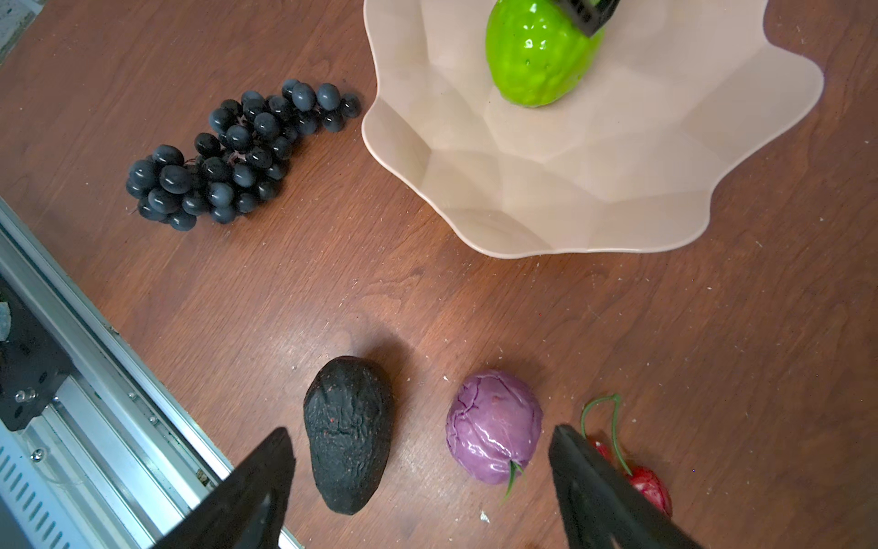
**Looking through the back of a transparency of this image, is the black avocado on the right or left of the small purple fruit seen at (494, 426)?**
right

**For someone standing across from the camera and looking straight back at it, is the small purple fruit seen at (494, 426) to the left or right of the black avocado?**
left

